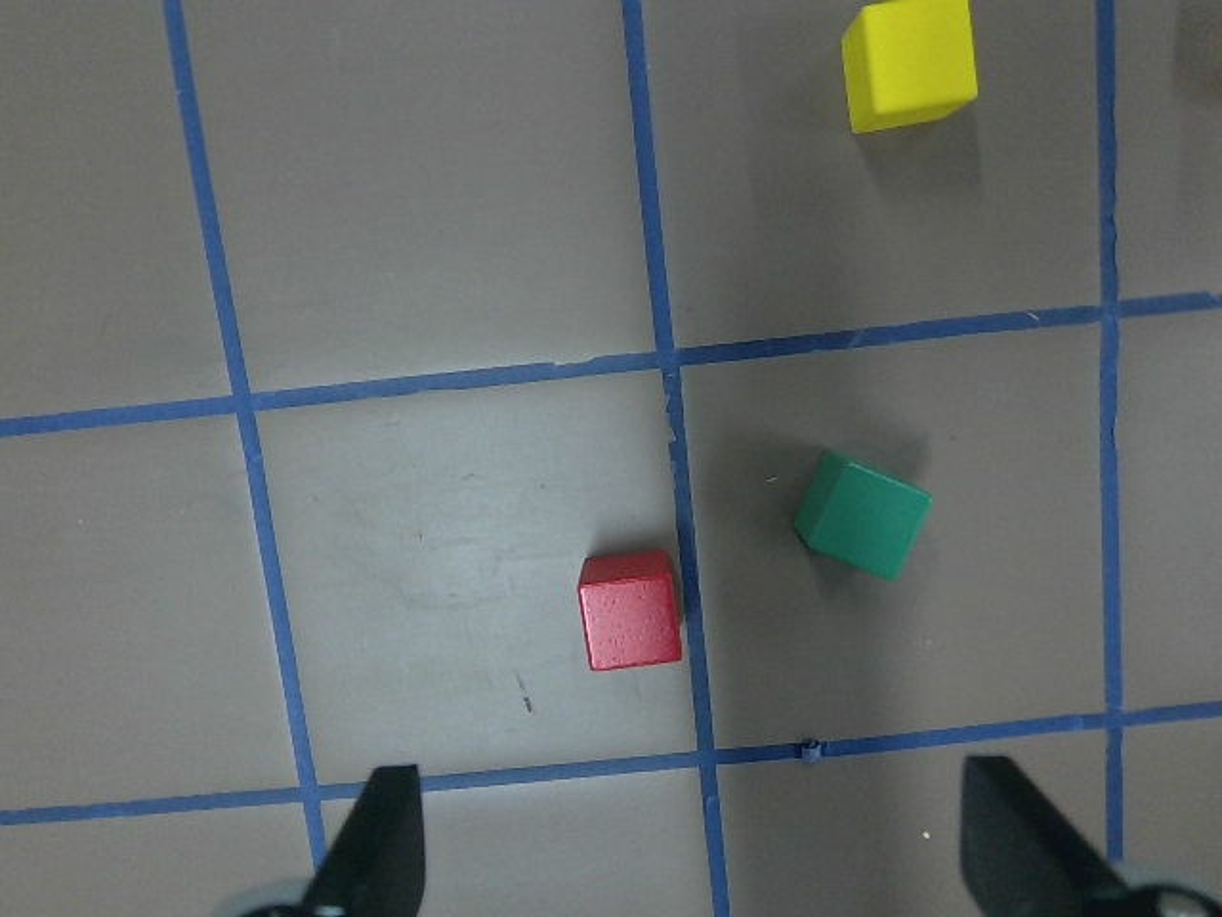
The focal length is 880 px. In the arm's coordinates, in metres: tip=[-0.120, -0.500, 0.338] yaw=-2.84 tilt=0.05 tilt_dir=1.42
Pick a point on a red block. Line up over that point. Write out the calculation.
Red block: pixel (625, 591)
Going straight down, the gripper lands at: (652, 470)
Error right in the picture ≈ -0.016 m
Error up in the picture ≈ -0.055 m
Picture right, in the arm's axes = (cos(yaw), sin(yaw)) = (cos(-2.84), sin(-2.84)) = (-0.955, -0.297)
Picture up, in the arm's axes = (-sin(yaw), cos(yaw)) = (0.297, -0.955)
Move = error right * picture right + error up * picture up = -0.016 * (-0.955, -0.297) + (-0.055) * (0.297, -0.955) = (-0.001, 0.057) m
Goal = tip + move = (-0.120, -0.500) + (-0.001, 0.057) = (-0.121, -0.443) m
Length of the move = sqrt((-0.001)^2 + 0.057^2) = 0.057 m
Lined up already (within 0.02 m)? 0.057 >= 0.02, so no
